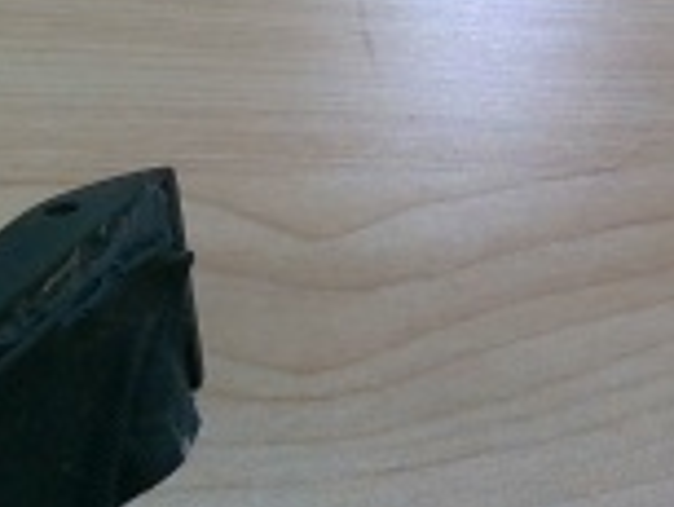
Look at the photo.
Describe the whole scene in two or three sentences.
A pale wooden surface with wavy grain lines fills most of the view, with a bright patch of reflected light near the top. A dark, angular part, likely the robot's gripper, reaches in from the left edge. Nothing else is resting on the visible surface.
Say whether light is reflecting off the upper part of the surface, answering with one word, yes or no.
Yes
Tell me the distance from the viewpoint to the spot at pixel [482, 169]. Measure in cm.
Looks like 17.0 cm.
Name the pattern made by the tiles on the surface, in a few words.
No tiles; it's wood grain.
